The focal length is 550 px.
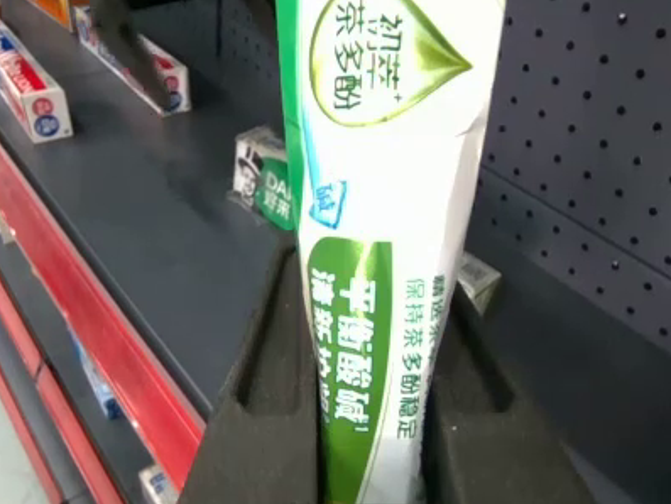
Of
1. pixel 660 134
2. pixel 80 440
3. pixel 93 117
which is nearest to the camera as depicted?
pixel 660 134

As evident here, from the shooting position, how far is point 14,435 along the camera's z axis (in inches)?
46.99

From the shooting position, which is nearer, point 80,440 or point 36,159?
point 36,159

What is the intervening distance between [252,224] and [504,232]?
0.686 feet

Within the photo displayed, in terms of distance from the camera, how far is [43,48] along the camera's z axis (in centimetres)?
63.8

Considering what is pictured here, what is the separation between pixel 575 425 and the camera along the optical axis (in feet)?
1.105

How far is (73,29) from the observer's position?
676mm

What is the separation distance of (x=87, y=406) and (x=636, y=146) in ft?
2.353

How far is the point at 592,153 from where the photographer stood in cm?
38.7

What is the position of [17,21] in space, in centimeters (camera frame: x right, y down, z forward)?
(-40.5, -29.4, 69.0)

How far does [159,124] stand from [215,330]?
28.0cm

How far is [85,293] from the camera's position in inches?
14.81

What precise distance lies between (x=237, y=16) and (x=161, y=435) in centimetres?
50.6

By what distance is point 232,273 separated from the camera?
15.71 inches

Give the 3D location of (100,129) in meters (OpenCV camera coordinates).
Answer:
(-0.226, -0.118, 0.524)

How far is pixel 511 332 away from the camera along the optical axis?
0.392 metres

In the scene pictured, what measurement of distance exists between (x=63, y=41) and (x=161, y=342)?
1.641 feet

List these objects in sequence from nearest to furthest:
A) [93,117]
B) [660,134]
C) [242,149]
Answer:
[660,134] < [242,149] < [93,117]

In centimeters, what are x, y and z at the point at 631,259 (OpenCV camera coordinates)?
(20.6, 0.5, 39.0)

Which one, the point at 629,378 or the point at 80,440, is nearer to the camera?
the point at 629,378

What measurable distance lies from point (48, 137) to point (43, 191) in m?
0.078

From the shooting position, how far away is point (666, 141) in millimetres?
349

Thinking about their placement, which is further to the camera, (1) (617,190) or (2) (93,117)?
(2) (93,117)
